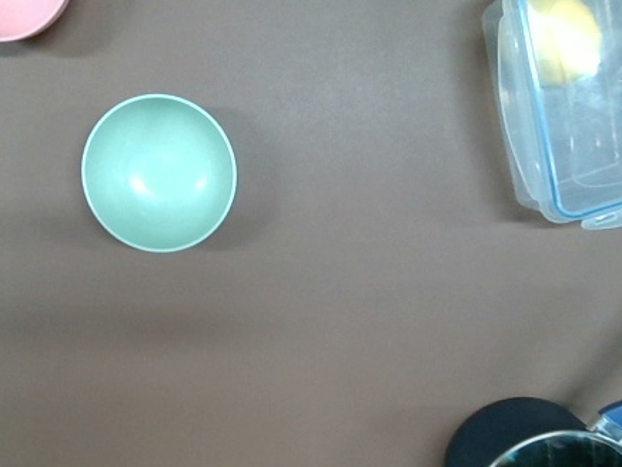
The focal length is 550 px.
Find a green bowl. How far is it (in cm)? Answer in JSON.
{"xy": [160, 169], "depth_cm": 52.5}
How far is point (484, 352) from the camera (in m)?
0.571
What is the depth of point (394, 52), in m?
0.496
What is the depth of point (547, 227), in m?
0.535
